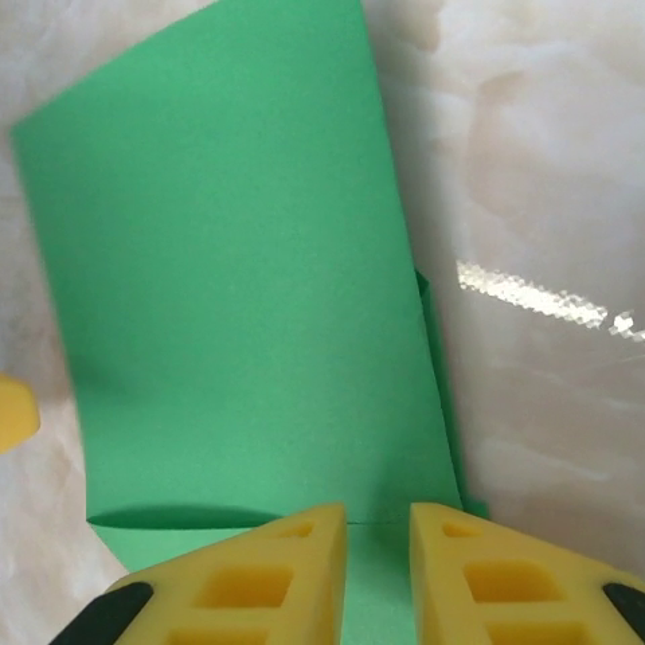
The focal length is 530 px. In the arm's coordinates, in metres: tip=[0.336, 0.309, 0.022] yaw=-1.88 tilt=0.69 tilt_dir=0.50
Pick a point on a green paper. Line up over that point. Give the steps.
Green paper: pixel (210, 188)
Where the gripper would land: (384, 525)
Gap right in the picture ≈ -0.035 m
Gap up in the picture ≈ 0.063 m
Picture right, in the arm's axes = (cos(yaw), sin(yaw)) = (cos(-1.88), sin(-1.88)) = (-0.304, -0.953)
Picture up, in the arm's axes = (-sin(yaw), cos(yaw)) = (0.953, -0.304)
Move = gap right · picture right + gap up · picture up = -0.035 · (-0.304, -0.953) + 0.063 · (0.953, -0.304) = (0.071, 0.014) m
Goal = tip + move = (0.336, 0.309) + (0.071, 0.014) = (0.407, 0.323) m
Distance to move = √(0.071² + 0.014²) = 0.072 m
Lined up already (within 0.02 m)? 0.072 ≥ 0.02, so no
